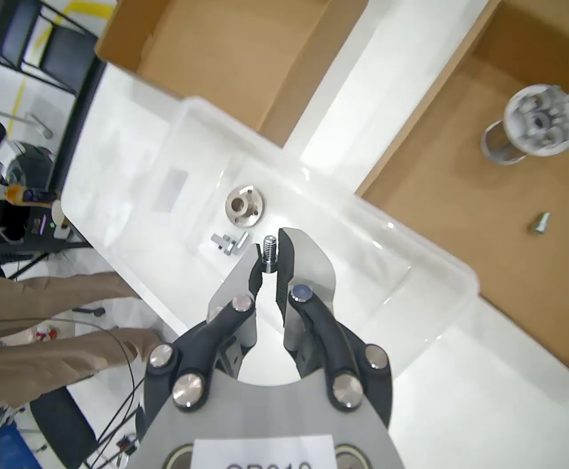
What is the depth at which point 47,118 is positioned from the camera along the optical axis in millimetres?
1470

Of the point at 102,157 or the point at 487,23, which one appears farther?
the point at 102,157

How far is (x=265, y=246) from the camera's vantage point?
0.116 m

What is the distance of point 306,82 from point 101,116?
1.329 ft

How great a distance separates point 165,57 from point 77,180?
0.960 ft

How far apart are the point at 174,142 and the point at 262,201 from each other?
0.119 m

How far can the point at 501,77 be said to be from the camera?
188 millimetres

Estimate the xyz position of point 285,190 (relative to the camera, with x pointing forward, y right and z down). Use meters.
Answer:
(0.275, 0.008, -0.052)

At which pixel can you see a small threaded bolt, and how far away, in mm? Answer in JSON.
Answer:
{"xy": [269, 255], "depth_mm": 116}

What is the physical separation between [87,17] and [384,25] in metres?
2.179

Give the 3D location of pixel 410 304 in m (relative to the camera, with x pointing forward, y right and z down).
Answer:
(0.233, 0.147, 0.081)

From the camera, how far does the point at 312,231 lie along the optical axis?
0.874 ft

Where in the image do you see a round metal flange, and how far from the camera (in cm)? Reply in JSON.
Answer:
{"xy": [244, 204], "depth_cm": 26.9}

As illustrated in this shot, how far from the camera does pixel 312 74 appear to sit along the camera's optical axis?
0.738 ft

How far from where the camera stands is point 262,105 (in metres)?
0.284

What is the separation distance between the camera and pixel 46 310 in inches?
28.02

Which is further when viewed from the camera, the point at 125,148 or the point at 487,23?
the point at 125,148

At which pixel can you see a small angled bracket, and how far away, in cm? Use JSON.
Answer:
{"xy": [229, 243], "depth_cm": 28.6}

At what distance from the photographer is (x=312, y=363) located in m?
0.074

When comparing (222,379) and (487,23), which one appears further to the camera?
(487,23)

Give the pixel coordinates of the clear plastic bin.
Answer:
(449, 283)
